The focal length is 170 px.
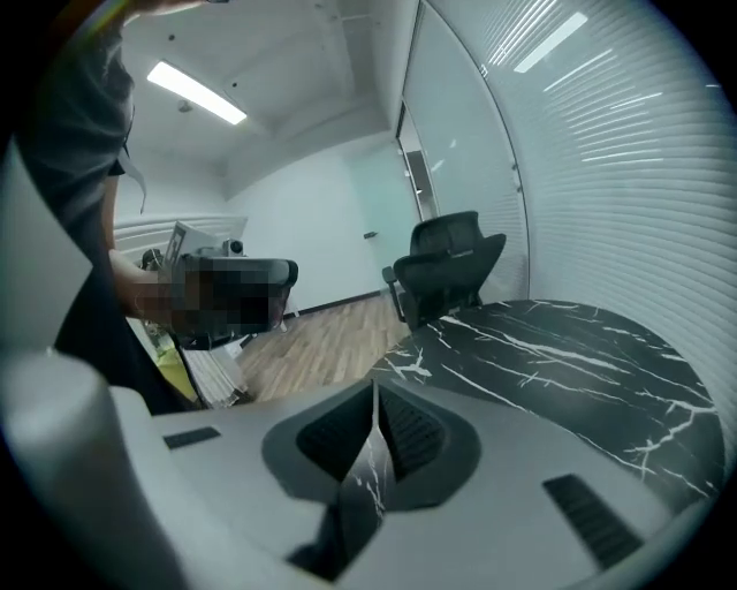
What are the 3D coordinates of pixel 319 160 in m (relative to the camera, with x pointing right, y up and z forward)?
(-0.815, 2.047, 2.256)

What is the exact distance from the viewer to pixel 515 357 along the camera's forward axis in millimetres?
297

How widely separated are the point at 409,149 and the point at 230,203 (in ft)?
10.498

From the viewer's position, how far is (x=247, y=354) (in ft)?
6.632

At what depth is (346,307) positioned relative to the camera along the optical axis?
2.694 metres

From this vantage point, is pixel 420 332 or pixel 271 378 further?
pixel 271 378

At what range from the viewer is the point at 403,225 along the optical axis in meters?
2.471

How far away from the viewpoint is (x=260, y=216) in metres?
2.502

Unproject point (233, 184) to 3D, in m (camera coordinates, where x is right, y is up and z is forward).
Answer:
(-2.544, 1.971, 2.369)

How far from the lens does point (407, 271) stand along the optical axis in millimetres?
710

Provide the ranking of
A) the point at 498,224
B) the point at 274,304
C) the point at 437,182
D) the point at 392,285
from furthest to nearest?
the point at 437,182, the point at 392,285, the point at 498,224, the point at 274,304

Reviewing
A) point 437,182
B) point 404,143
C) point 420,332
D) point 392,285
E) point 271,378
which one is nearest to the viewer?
point 420,332

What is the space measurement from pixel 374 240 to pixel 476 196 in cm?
179.6

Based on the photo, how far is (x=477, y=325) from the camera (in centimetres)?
44.2

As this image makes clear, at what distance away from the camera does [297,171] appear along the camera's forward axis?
7.560 feet

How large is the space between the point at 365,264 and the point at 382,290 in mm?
497

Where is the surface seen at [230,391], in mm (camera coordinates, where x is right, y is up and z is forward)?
(-1217, -853, 1130)

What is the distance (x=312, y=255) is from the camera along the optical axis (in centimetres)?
263.0

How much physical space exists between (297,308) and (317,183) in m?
2.060

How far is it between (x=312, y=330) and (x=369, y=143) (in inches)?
113.44

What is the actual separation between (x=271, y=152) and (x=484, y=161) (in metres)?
3.239

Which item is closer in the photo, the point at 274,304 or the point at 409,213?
the point at 274,304
